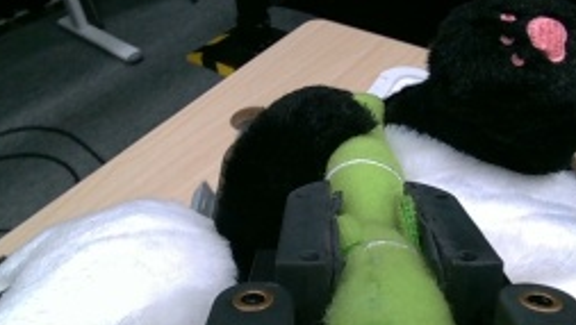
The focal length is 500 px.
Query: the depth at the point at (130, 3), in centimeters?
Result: 239.1
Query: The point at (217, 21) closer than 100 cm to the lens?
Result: Nope.
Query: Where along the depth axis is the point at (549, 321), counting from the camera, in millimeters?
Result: 63
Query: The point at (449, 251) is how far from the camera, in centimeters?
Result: 7.8
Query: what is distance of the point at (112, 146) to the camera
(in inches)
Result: 63.2
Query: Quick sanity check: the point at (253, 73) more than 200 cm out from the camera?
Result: Nope.
